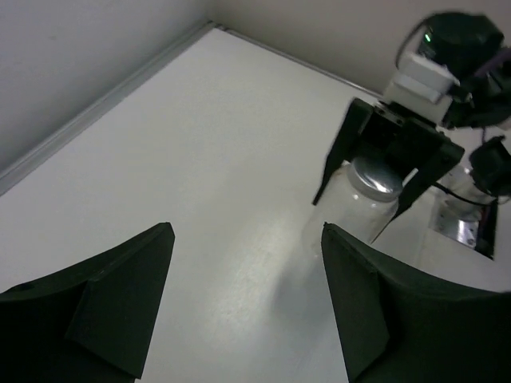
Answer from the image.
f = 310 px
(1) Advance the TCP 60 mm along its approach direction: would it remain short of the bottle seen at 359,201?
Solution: Yes
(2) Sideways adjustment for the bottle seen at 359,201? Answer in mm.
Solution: right: 101
